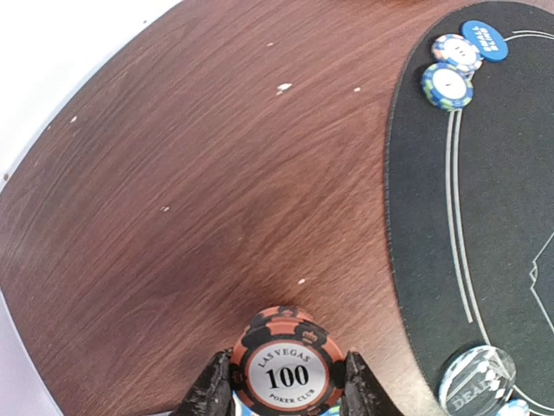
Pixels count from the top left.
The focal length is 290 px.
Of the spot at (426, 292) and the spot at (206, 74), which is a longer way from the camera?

spot at (206, 74)

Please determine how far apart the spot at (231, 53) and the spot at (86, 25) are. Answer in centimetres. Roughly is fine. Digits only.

17

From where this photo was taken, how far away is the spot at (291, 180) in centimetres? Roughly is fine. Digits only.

20

